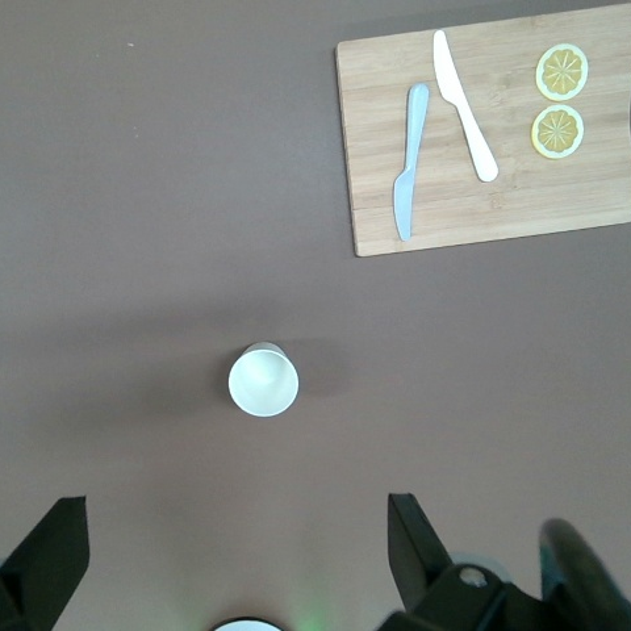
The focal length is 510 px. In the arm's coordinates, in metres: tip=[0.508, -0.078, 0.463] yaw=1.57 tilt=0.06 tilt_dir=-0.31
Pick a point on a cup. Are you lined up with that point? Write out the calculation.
Cup: pixel (263, 384)
Spot straight below the gripper: (265, 300)
Gap right in the image ≈ -0.003 m
Gap up in the image ≈ -0.084 m
Image right, in the arm's axes = (cos(yaw), sin(yaw)) = (cos(1.57), sin(1.57)) = (0.001, 1.000)
Image up, in the arm's axes = (-sin(yaw), cos(yaw)) = (-1.000, 0.001)
Move = gap right · image right + gap up · image up = -0.003 · (0.001, 1.000) + (-0.084) · (-1.000, 0.001) = (0.084, -0.003) m
Goal = tip + move = (0.508, -0.078) + (0.084, -0.003) = (0.592, -0.081) m
Length of the move = √(0.084² + (-0.003)²) = 0.084 m
Lined up (within 0.02 m)? 0.084 ≥ 0.02, so no
